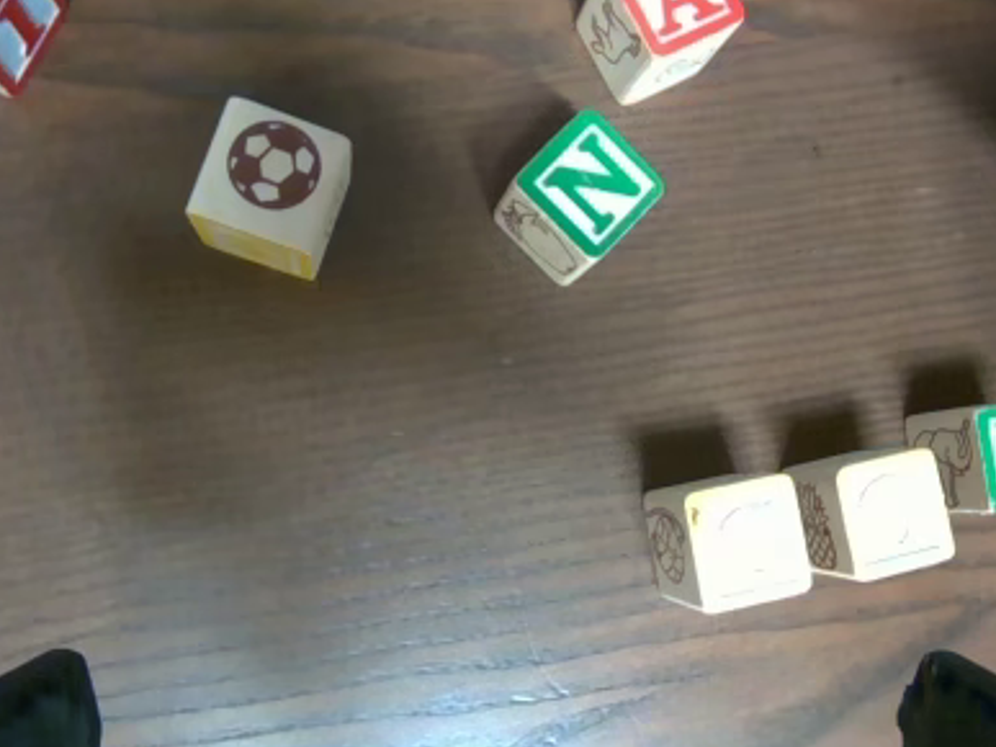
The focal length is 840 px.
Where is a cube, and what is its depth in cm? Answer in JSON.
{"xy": [271, 186], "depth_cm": 19.3}
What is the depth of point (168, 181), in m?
0.219
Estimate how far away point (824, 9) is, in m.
0.258
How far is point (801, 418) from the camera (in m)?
0.245
